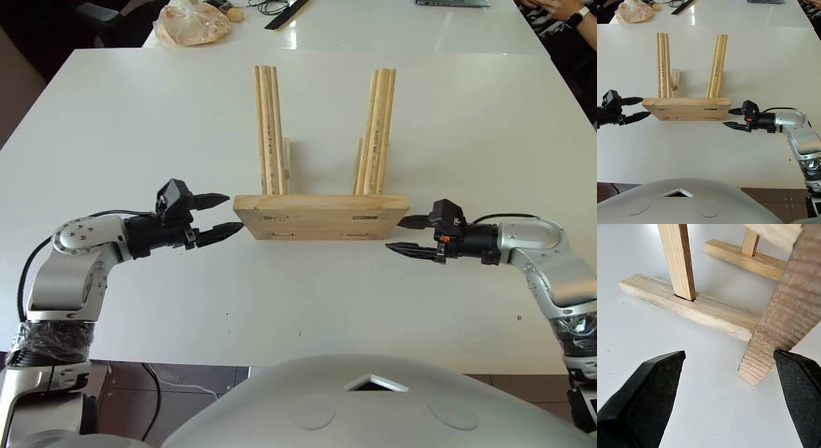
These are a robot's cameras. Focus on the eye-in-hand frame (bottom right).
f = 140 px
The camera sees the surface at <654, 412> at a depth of 6.4 centimetres.
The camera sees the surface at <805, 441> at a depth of 5.6 centimetres.
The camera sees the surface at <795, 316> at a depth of 7.7 centimetres.
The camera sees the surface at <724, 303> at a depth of 19.2 centimetres.
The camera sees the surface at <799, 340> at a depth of 8.3 centimetres.
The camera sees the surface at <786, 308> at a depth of 7.8 centimetres.
